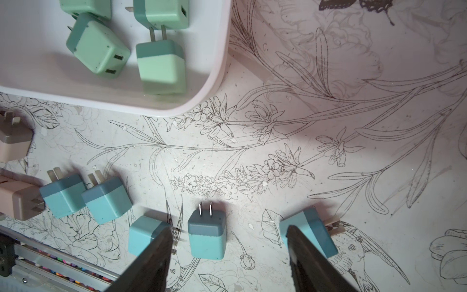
The distance separating the teal-blue plug at (x=307, y=220) from the fingertips is 11.1 centimeters.
On the wrist cam picture, the teal plug at (x=94, y=45) is away from where the fingers aim, vertically, by 9.7 centimeters up.
The forward distance from the fingertips along the gripper's axis to the teal plug at (x=94, y=45) is 12.9 centimeters.
To line the gripper up with the teal plug at (x=94, y=45), it needs to move 14.1 centimeters to the left.
